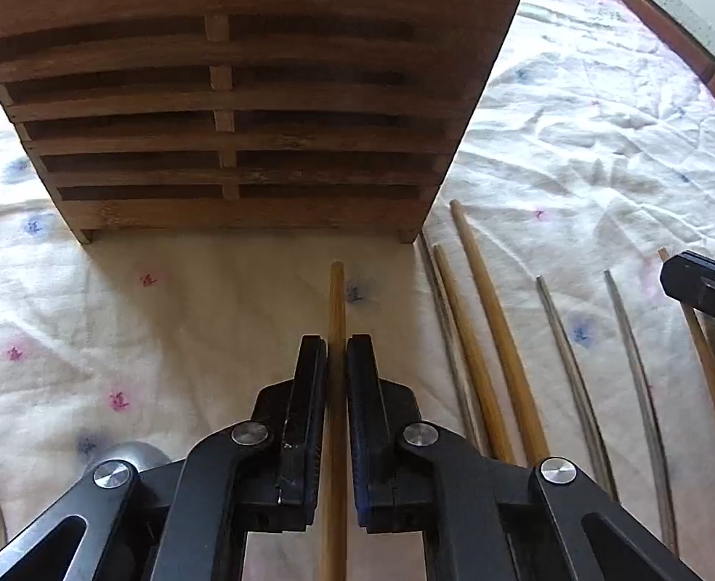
Input: For the log: distance between the point at <358, 118> and the point at <562, 174>, in cm? Return JSON.
Output: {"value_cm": 14.4}
Input: Depth of the point at <37, 425> from the viewer, in cm? Return JSON.
Output: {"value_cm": 12.1}
Input: What's the 3D distance the point at <463, 319> to the point at <516, 357>, in cm? Return JSON.
Output: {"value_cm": 2.5}
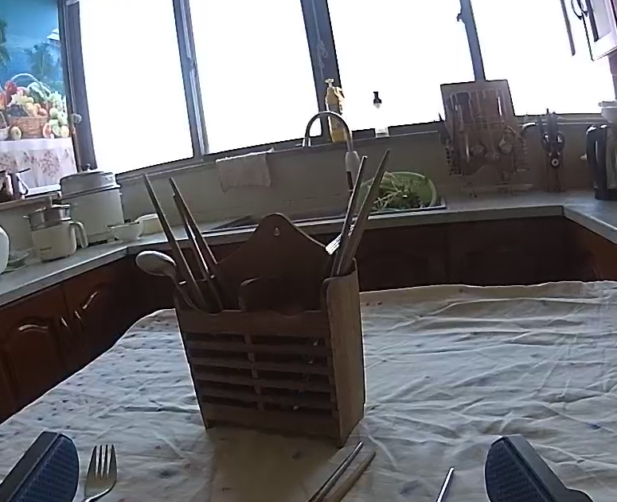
Input: For the log: distance between the point at <279, 96> and the point at <54, 103>, in cm? Return JSON.
Output: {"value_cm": 116.8}
Input: Depth of the point at <80, 106> from the viewer, in cm? Return JSON.
Output: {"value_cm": 237.8}
Input: What's the 3D distance the point at <485, 210> to the point at <122, 92>, in cm? Return JSON.
Output: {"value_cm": 193.8}
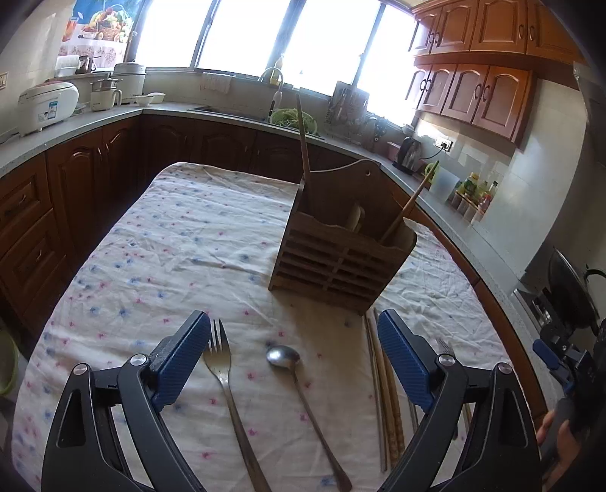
Input: For the log: distance between the point at <96, 184> and the point at <299, 409>, in cm? Return JSON.
Output: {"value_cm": 120.1}
Input: Depth of the point at <299, 409> from the viewer, in cm? Return JSON.
Output: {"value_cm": 18.6}
Input: What's the 3D distance the point at <303, 197> to the point at <476, 148>, in cm? Return JSON.
Output: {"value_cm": 149.0}
